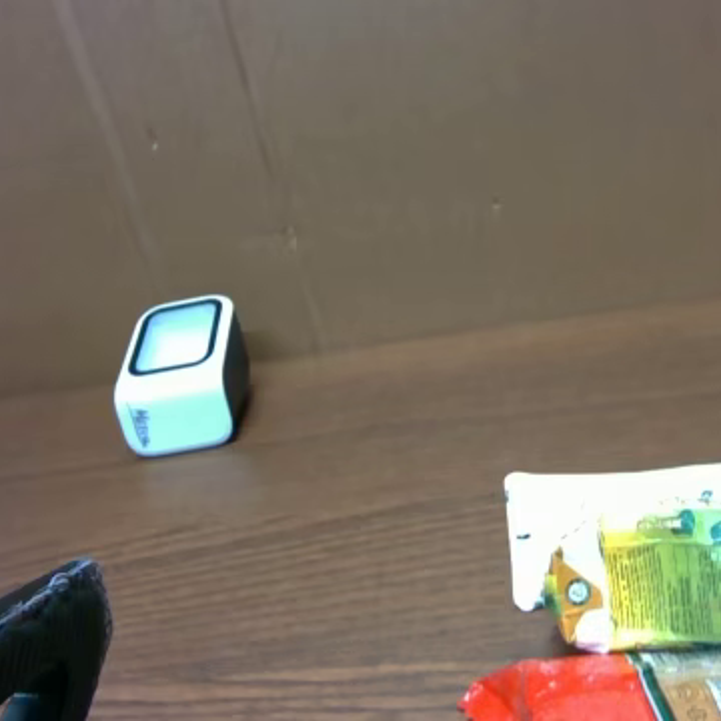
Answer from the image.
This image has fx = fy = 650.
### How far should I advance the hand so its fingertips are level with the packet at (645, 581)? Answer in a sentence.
Along the tool axis, the packet at (645, 581) sits beyond the tool tip by 13.0 cm.

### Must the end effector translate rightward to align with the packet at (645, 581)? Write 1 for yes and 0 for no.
1

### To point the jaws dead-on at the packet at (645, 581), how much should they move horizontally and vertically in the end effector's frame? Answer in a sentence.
The in-plane displacement from the gripper axis to the packet at (645, 581) amounts to 9.1 cm right and 12.0 cm down.

